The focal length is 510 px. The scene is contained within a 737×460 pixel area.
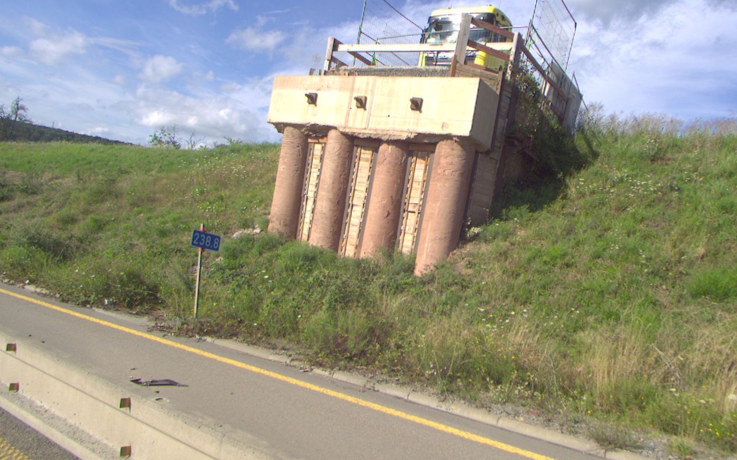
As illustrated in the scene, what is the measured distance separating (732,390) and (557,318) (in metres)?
3.36

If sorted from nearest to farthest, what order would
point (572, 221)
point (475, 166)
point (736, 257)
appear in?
point (736, 257) < point (572, 221) < point (475, 166)

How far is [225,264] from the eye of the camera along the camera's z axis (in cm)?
1277

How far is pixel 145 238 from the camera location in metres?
15.1

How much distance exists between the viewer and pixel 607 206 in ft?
38.0

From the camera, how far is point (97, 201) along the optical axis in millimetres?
18781

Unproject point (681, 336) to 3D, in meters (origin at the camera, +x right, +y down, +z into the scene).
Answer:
(4.76, 1.55, 7.45)

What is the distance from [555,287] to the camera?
31.3 ft

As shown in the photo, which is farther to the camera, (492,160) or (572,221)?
(492,160)

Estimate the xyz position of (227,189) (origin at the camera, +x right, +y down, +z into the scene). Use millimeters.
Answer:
(-4756, -1294, 17847)

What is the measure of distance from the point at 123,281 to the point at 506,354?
262 inches

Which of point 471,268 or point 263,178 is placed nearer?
point 471,268

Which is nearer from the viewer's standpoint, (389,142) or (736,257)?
(736,257)

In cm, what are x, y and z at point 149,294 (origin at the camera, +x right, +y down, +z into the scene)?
(-380, 108, 917)

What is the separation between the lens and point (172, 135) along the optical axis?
68.0 meters

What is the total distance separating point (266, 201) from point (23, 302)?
8.10 m

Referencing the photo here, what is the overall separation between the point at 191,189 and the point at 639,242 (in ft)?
46.9

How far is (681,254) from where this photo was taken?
31.0ft

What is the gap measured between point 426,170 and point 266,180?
759 cm

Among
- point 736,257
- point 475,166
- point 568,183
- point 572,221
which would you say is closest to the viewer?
point 736,257

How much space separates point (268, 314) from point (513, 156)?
7.74 meters

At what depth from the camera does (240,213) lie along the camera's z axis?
50.3 feet

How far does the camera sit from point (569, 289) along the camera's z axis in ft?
30.7
